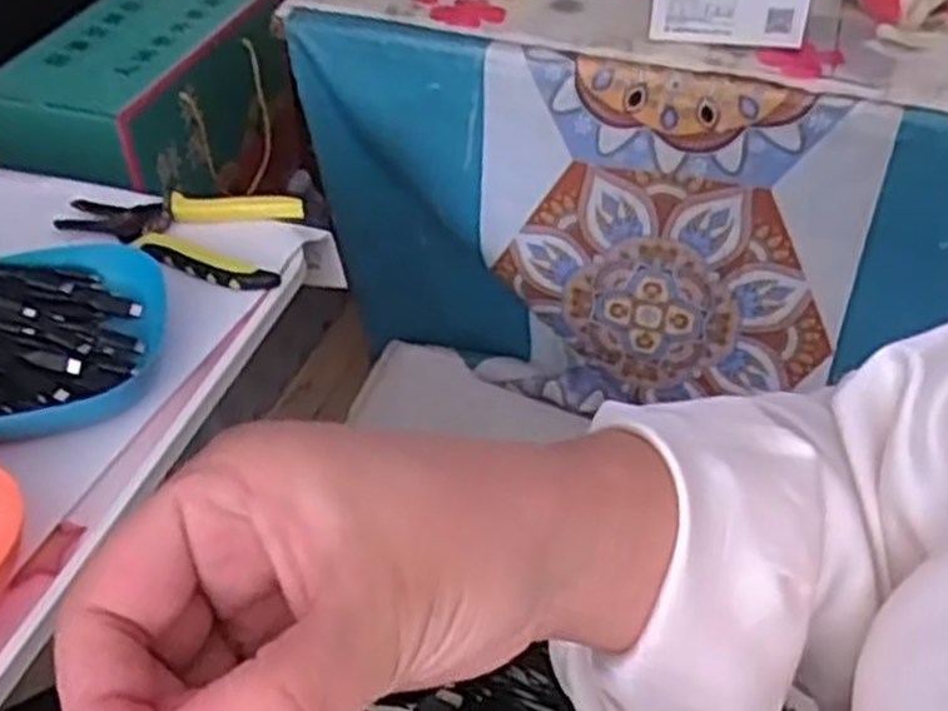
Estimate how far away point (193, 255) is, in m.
0.628
